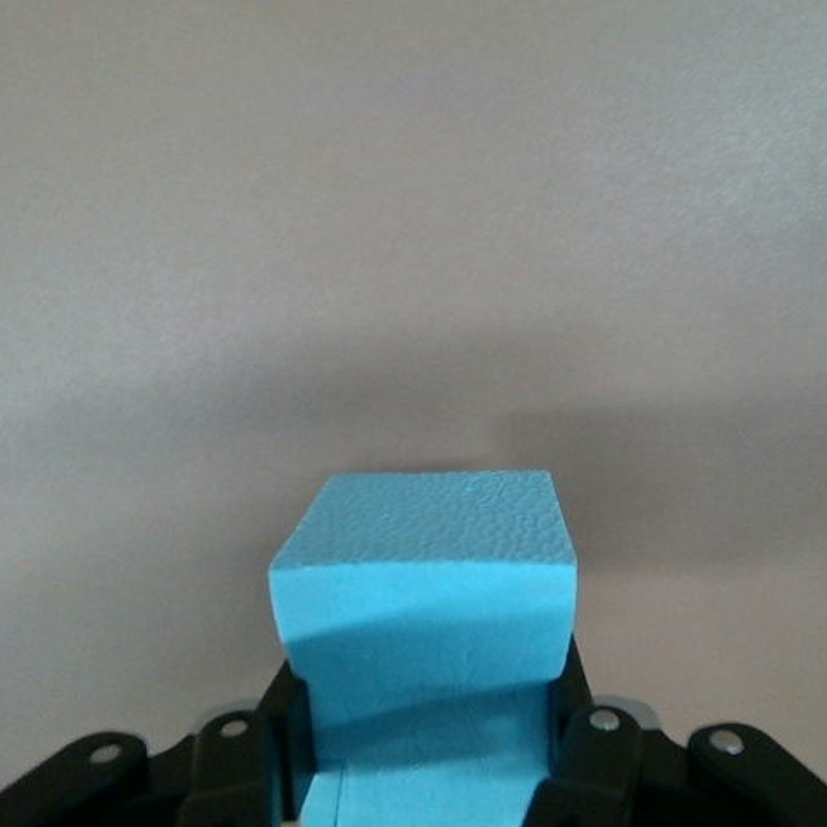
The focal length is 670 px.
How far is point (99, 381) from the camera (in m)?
0.252
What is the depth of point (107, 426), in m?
0.255
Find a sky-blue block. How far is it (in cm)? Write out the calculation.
Pixel: (426, 586)
Edge pixels: (286, 648), (567, 648)
Span in pixels = 567 − 286 = 281 px
Actual span ≈ 5.2 cm
Depth = focal length × actual span / span in pixels = 670 × 5.2 / 281 = 12.4 cm
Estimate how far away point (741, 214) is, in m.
0.219
